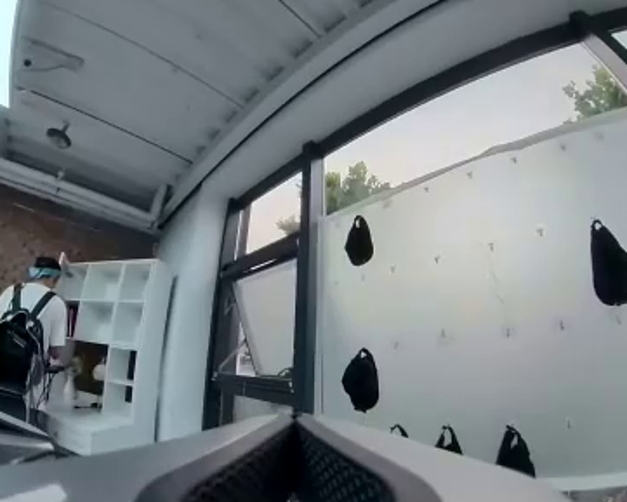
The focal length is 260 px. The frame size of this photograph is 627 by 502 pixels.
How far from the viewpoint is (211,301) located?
1865 mm

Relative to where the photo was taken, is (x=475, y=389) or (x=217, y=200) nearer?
(x=475, y=389)

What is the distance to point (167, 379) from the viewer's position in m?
1.511

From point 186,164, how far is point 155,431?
2254 mm

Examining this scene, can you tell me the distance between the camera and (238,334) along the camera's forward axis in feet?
5.802

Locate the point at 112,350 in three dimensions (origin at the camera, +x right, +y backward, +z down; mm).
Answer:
(-1404, -1453, 654)

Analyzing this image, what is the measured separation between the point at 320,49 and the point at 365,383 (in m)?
1.679

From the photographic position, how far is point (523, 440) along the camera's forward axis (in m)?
0.565

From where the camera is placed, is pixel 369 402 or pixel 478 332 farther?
pixel 369 402

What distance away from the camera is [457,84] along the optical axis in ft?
3.886

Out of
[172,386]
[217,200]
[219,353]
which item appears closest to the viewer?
[172,386]

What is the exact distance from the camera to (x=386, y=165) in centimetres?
134.9

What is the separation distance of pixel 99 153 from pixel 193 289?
1.629 m

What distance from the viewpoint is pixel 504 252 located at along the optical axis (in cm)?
83.1

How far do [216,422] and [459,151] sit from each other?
2.166m

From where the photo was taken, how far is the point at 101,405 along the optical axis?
138.6 cm

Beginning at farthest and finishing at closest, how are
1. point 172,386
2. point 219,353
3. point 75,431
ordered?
point 219,353, point 172,386, point 75,431

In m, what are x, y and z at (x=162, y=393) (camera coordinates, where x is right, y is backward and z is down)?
(-1.065, -1.508, 0.981)

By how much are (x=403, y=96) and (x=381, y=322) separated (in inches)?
48.19

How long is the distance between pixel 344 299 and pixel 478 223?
2.164 feet

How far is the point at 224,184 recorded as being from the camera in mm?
2120

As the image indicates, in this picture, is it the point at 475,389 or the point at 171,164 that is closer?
the point at 475,389

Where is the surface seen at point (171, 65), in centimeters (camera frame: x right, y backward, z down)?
(-87.9, -140.4, -122.0)
